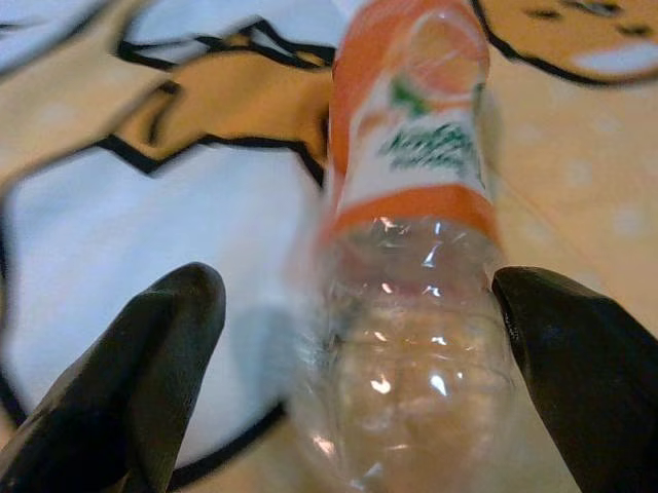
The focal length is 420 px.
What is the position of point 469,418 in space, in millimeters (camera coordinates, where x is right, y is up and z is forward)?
(31, -38, 88)

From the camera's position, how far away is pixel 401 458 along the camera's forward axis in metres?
0.09

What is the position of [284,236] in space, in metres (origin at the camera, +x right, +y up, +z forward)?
(-0.015, 0.002, 0.142)

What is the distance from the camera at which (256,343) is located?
0.12m

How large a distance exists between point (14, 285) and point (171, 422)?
3.61 inches

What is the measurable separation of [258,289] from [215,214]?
33 millimetres

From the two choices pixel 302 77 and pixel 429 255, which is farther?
pixel 302 77

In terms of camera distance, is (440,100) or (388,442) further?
(440,100)

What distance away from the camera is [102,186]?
151 mm

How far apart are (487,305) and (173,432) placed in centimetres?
7.4

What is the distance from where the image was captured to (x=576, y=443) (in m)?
0.07

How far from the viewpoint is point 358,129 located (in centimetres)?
12.9

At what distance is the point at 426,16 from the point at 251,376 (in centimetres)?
12.7

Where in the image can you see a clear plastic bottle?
[411,307]

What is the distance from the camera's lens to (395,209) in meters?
0.11

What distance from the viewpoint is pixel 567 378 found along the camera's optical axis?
0.244 feet

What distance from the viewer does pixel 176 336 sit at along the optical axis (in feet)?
0.24
